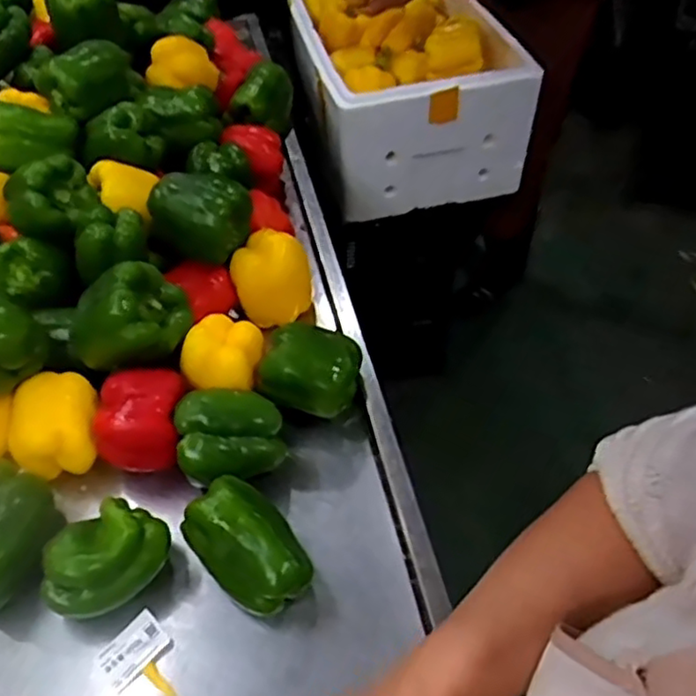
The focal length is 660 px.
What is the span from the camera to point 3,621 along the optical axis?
1.912ft

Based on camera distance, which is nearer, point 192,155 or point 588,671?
point 588,671

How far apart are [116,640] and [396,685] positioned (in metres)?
0.340

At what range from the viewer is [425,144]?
1.139 meters

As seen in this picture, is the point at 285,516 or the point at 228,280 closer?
the point at 285,516

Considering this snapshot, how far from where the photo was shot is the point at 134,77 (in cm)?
88.2

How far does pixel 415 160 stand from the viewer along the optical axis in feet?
3.819

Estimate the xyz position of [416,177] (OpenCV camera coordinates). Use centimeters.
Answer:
(11.8, -29.8, 118.4)

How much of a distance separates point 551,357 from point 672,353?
304 millimetres

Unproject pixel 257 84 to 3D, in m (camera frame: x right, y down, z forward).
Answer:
(-0.135, -0.389, 0.987)

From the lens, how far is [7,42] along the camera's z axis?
2.683ft

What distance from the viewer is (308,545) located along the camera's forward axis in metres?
0.619

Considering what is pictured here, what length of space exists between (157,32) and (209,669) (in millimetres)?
919

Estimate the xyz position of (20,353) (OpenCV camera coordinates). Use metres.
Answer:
(-0.318, 0.006, 0.628)

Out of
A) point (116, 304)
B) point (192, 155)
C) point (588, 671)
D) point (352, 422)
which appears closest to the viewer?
point (588, 671)

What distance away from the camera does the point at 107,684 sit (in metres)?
0.543

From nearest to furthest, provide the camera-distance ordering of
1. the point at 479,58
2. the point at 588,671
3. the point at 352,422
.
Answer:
1. the point at 588,671
2. the point at 352,422
3. the point at 479,58

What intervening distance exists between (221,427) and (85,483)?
6.83 inches

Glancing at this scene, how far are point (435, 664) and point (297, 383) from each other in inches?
14.20

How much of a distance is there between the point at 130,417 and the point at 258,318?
220 millimetres

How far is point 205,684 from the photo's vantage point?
21.30 inches

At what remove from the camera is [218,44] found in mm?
1073
